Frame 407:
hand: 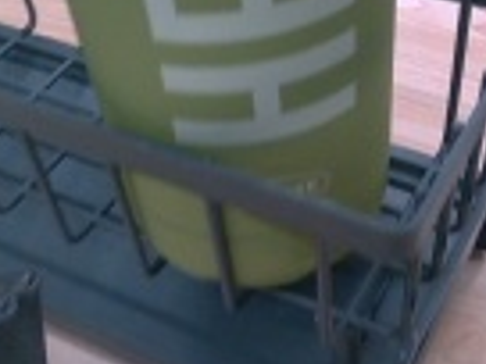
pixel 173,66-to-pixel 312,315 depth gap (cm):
7
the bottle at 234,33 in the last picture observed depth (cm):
15
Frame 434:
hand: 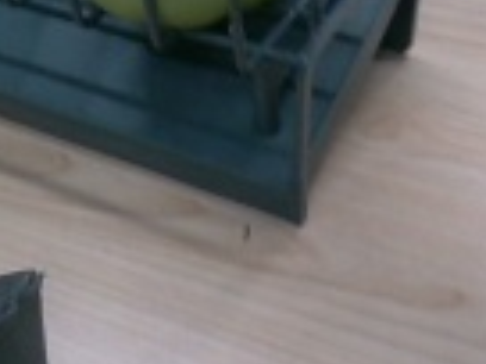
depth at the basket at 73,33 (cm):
28
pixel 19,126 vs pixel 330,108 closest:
pixel 330,108
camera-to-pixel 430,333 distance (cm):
21
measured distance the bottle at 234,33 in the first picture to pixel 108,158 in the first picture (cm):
5
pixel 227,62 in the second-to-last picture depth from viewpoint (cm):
15
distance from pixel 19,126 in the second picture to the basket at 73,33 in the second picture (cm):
4
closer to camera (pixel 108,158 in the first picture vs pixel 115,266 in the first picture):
pixel 108,158 in the first picture
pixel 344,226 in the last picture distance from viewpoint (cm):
24
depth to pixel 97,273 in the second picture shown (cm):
23
